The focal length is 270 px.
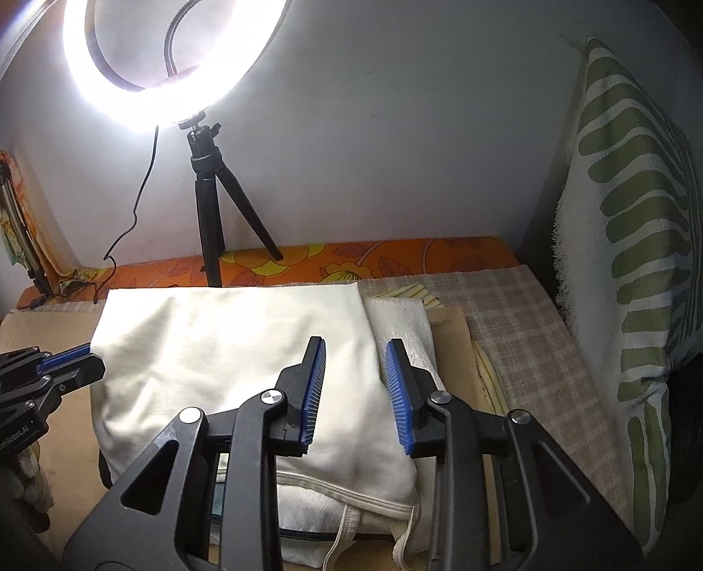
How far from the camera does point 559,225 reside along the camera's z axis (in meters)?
0.32

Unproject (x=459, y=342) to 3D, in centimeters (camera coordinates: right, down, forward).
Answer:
(10.9, 6.7, 25.8)

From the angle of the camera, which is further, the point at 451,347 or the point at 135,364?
the point at 451,347

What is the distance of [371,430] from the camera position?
134mm

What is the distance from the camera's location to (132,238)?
316mm

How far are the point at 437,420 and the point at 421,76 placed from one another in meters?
0.32

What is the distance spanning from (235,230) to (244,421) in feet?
1.04

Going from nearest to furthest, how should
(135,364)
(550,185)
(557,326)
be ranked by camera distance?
(135,364), (557,326), (550,185)

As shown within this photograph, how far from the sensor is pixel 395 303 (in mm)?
225

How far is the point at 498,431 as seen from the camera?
0.06 metres

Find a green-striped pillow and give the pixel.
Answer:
[633, 220]

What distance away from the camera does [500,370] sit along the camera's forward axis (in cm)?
24.3

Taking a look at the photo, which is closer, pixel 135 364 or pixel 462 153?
pixel 135 364

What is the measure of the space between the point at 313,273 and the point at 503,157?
0.31 meters

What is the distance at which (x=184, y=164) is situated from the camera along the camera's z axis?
262 mm

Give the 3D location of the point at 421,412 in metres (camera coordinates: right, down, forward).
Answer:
(0.020, 0.040, 0.072)

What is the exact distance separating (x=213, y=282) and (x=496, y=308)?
33.2 cm

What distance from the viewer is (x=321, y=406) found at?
14.8 cm
